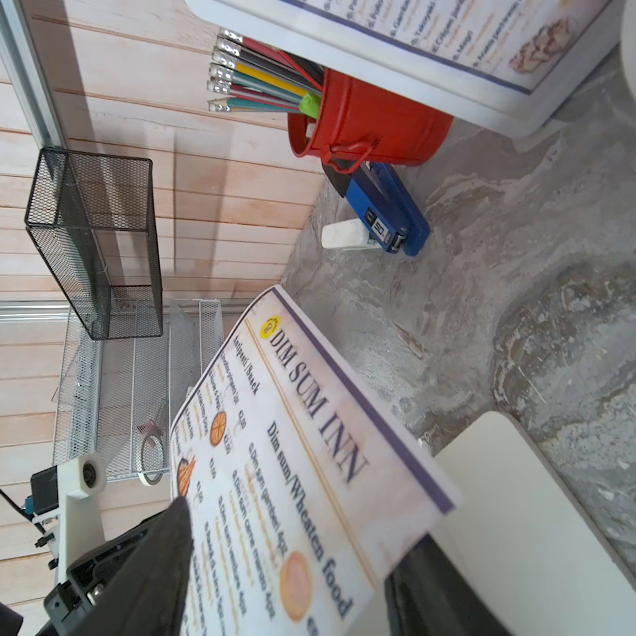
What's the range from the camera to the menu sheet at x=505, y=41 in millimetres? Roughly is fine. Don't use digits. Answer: one hundred ninety millimetres
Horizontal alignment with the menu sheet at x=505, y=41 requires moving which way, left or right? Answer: right
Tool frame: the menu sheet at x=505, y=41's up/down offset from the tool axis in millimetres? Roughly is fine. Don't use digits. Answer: up one hundred twenty-five millimetres
